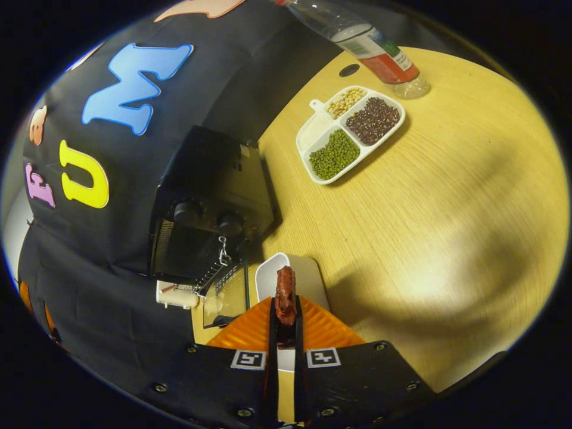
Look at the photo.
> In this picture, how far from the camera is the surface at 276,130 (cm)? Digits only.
42.1
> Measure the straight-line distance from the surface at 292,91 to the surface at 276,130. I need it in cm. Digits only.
13.8
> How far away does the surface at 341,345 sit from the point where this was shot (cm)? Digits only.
7.0
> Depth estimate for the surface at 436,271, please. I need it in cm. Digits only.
10.5
